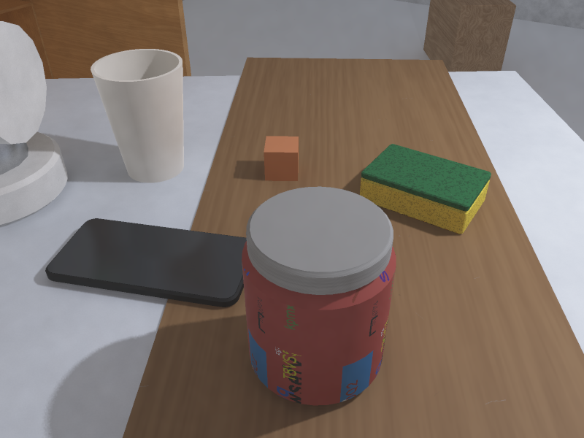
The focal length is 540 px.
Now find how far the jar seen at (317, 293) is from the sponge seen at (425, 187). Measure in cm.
Approx. 22.0 centimetres.

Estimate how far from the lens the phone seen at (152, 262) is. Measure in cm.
Approx. 40.5 centimetres.

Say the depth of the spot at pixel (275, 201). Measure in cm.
Approx. 30.1 centimetres.

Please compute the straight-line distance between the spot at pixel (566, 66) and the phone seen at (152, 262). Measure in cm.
Approx. 258.9 centimetres.

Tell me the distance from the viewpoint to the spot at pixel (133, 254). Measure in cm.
Approx. 41.2 centimetres.

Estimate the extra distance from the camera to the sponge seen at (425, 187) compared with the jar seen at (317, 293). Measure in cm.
Approx. 18.6 centimetres.

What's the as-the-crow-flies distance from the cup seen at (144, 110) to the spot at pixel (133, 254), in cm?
Approx. 12.8 centimetres.

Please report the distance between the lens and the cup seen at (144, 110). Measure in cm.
Approx. 45.9 centimetres.

